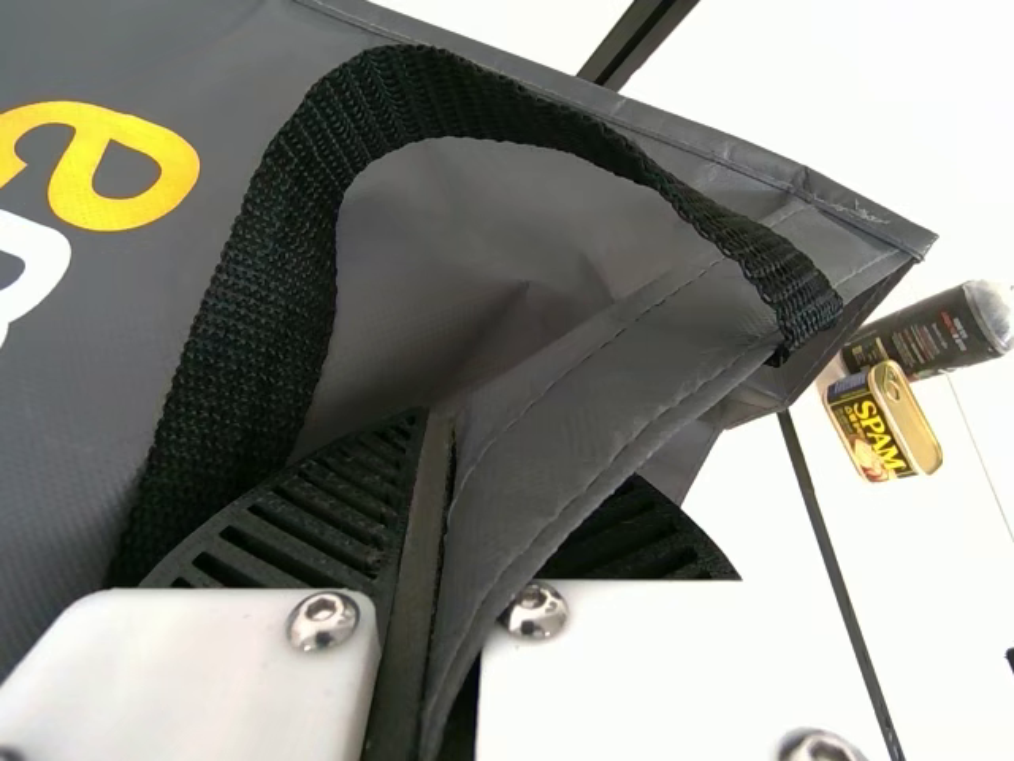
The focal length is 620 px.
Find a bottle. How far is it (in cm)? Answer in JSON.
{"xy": [956, 328], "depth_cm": 49.5}
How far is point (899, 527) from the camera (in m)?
0.530
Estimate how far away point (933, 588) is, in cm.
52.5
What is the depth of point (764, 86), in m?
0.463
